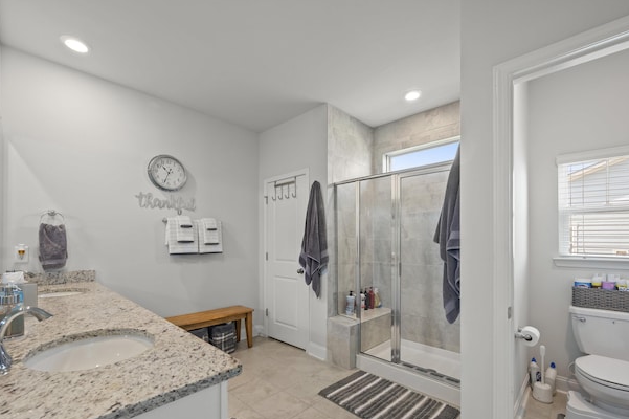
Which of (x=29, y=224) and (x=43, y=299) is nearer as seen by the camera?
(x=43, y=299)

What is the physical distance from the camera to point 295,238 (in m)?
3.44

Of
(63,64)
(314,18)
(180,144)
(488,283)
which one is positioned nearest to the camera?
(488,283)

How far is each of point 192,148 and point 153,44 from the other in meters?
1.23

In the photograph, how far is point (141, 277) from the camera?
2.81 metres

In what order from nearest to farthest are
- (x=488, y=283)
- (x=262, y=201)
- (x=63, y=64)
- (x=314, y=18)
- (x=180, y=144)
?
(x=488, y=283)
(x=314, y=18)
(x=63, y=64)
(x=180, y=144)
(x=262, y=201)

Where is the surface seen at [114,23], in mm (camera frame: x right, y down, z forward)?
(-1369, -1271, 1977)

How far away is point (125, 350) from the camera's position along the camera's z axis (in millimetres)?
1141

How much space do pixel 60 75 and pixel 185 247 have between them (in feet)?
5.99

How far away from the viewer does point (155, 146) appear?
9.81 ft

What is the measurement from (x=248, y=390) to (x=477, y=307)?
197 centimetres

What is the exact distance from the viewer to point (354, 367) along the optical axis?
9.36 ft

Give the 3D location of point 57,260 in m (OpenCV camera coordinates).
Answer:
(-2.07, 0.41, 2.29)

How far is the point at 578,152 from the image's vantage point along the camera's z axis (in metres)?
2.45

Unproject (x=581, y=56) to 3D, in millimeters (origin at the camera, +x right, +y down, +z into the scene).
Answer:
(1214, -698, 1327)

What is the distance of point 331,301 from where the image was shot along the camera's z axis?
307 centimetres

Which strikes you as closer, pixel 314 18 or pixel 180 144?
pixel 314 18

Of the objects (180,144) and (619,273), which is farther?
(180,144)

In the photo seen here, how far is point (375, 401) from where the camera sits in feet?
7.47

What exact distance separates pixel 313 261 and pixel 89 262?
6.73ft

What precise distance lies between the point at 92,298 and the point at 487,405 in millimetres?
2346

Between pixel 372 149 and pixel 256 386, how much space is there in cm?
295

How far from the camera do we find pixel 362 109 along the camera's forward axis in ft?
10.8
